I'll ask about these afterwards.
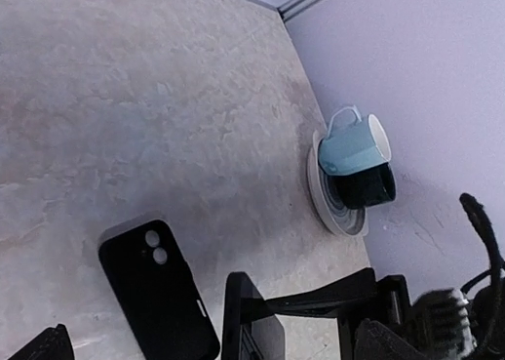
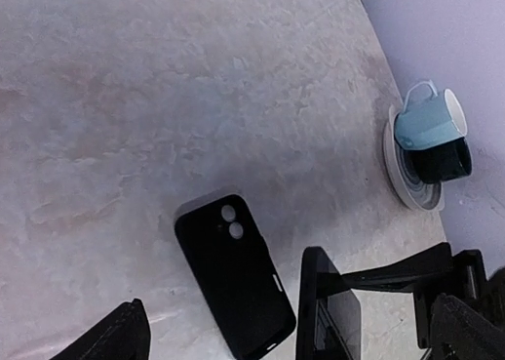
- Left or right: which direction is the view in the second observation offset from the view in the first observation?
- Left.
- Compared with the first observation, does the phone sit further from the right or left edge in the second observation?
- Left.
